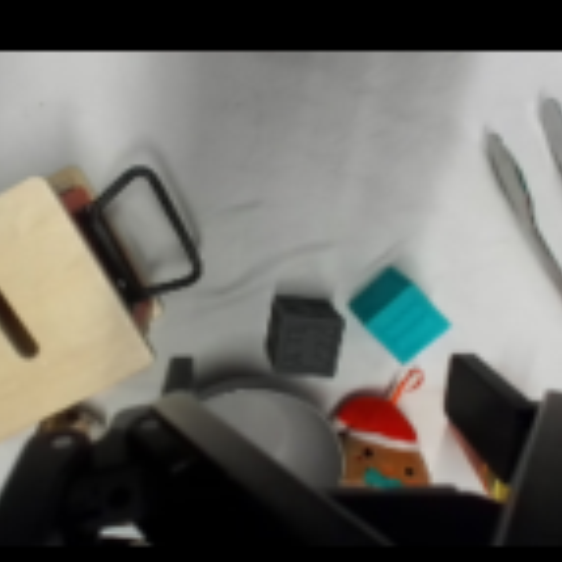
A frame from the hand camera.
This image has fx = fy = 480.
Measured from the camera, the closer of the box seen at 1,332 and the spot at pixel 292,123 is the box seen at 1,332.
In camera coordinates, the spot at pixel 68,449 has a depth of 93mm.
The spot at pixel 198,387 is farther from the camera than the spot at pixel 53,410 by 135mm.
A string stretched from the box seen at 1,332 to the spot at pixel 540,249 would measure 483mm.
